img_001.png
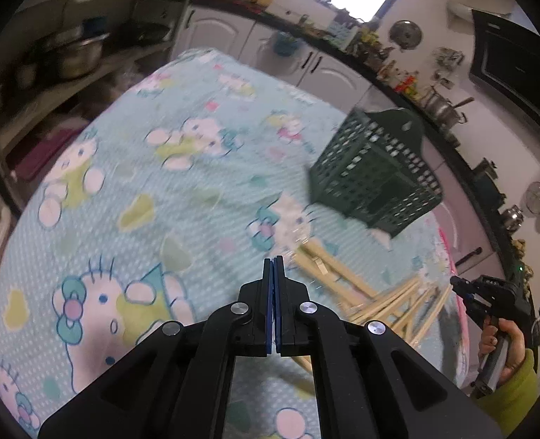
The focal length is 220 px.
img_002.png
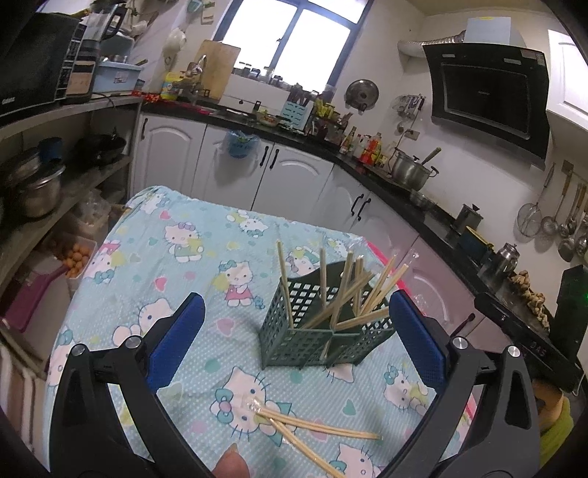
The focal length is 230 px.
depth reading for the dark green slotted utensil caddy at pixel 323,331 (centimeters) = 25.2
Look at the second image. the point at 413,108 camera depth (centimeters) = 143.7
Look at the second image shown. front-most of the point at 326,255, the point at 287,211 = point at 326,255
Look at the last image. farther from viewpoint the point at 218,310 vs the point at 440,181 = point at 440,181
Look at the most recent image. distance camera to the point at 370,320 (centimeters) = 26.7
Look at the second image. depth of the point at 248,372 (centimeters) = 26.7
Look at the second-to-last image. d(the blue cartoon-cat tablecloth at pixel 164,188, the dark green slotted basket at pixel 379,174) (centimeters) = 23.5
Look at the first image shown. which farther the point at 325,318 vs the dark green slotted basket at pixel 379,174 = dark green slotted basket at pixel 379,174
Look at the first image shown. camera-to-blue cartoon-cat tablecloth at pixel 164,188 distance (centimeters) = 18.8
